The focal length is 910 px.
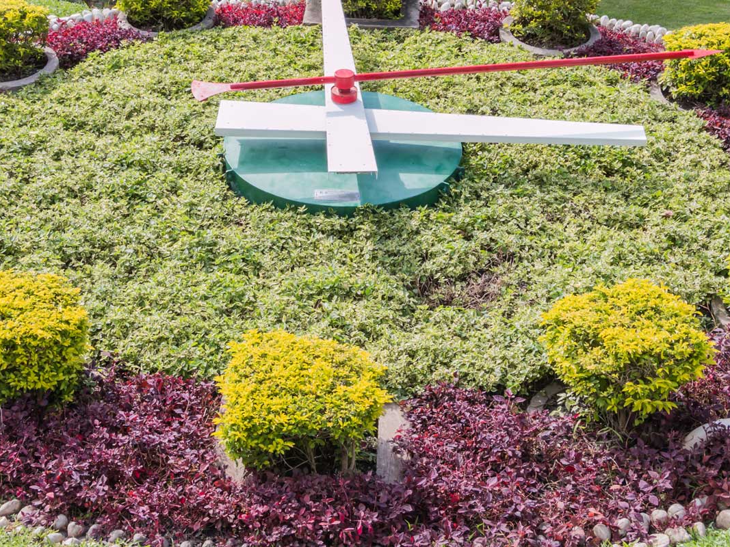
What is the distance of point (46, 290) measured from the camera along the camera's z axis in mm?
7415

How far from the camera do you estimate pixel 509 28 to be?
45.3ft

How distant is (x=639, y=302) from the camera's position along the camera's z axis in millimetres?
7270

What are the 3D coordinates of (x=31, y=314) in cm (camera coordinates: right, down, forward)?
(-261, 32, 710)

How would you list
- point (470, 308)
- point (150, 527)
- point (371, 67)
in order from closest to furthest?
point (150, 527), point (470, 308), point (371, 67)

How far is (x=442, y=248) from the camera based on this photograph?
358 inches

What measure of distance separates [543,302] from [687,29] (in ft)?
18.7

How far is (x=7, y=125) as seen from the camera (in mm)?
11005

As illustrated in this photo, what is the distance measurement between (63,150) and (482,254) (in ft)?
16.4

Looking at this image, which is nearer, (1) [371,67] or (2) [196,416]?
(2) [196,416]

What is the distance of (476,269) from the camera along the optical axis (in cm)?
896

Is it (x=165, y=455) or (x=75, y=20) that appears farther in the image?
(x=75, y=20)

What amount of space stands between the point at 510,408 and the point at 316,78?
4.17 m

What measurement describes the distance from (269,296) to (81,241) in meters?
2.12

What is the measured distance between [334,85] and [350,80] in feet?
1.00

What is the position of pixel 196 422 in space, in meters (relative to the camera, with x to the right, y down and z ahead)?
(-1.34, 1.19, 7.23)

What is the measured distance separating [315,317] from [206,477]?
76.6 inches

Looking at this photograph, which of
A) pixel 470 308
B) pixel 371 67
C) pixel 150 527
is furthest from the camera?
pixel 371 67

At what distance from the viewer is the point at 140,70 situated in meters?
12.3

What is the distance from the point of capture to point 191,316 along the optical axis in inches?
323

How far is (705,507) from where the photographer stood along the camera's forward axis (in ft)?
22.1

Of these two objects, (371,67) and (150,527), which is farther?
(371,67)

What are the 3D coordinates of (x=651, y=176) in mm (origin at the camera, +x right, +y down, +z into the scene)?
(3200, -1089, 10295)
